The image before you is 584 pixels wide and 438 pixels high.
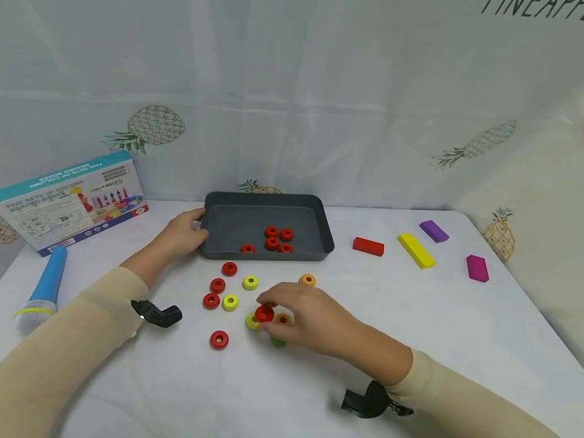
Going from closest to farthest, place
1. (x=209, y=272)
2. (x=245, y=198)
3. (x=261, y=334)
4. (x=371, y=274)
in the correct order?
(x=261, y=334)
(x=209, y=272)
(x=371, y=274)
(x=245, y=198)

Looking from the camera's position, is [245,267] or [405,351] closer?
[405,351]

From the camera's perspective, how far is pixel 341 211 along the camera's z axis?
2.391 feet

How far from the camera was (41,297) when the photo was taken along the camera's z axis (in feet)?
1.31

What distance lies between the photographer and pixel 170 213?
23.90 inches

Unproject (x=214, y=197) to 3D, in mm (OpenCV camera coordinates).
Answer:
(-186, -57, 648)

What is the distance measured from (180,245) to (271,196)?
30.0 cm

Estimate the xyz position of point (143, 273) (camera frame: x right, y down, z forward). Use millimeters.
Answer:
(-216, 90, 381)

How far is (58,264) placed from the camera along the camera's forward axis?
0.45 metres

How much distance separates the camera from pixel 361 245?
2.063 ft

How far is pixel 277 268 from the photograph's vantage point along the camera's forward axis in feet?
1.80

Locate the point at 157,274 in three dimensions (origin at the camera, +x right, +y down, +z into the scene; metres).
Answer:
(-0.208, 0.096, 0.409)

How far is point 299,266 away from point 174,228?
25.6 centimetres

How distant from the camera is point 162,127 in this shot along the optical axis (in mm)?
453

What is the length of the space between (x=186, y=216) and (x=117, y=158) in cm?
17.7

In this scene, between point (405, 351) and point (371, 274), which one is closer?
point (405, 351)

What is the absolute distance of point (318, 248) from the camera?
0.60 m

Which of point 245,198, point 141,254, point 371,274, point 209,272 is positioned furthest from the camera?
point 245,198

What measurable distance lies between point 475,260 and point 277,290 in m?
0.48

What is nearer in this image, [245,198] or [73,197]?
[73,197]

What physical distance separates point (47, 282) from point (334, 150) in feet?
1.88

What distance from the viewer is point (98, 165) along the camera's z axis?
44.6 cm

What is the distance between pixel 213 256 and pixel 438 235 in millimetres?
504
